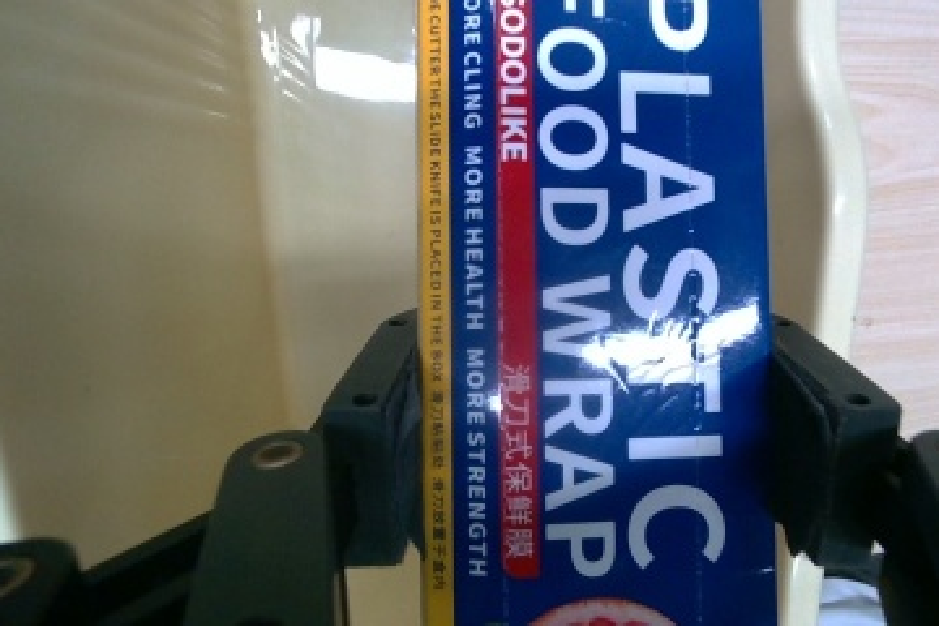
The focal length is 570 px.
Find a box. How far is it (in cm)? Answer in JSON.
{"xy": [627, 196], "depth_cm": 8.3}
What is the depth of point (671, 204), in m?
0.084
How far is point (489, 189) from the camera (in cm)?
8.2
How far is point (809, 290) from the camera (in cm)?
11.6
